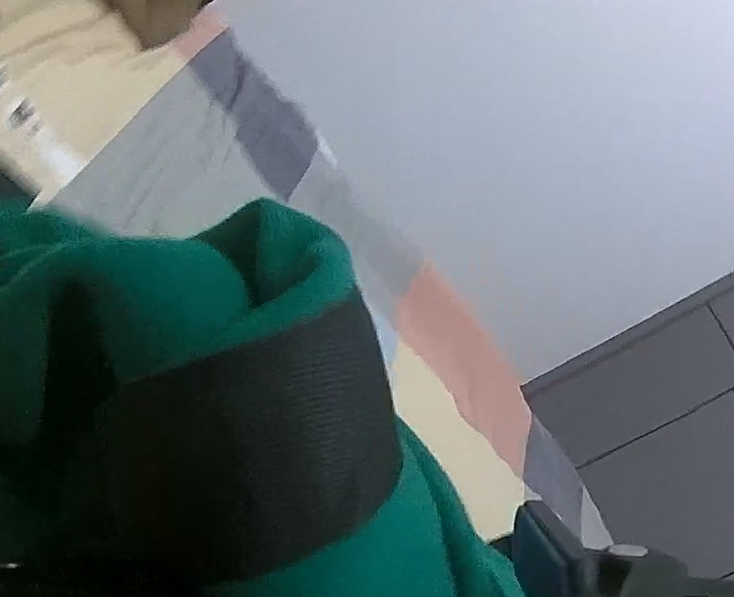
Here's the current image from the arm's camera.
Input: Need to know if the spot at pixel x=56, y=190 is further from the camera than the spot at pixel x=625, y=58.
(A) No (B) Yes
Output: A
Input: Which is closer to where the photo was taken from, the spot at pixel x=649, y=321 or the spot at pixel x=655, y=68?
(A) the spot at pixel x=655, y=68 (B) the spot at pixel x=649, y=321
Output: A
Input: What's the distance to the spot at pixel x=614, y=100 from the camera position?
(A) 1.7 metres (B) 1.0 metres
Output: A
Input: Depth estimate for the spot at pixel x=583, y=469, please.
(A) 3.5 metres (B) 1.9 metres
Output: B
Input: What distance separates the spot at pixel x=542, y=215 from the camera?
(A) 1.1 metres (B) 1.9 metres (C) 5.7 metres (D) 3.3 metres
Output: B
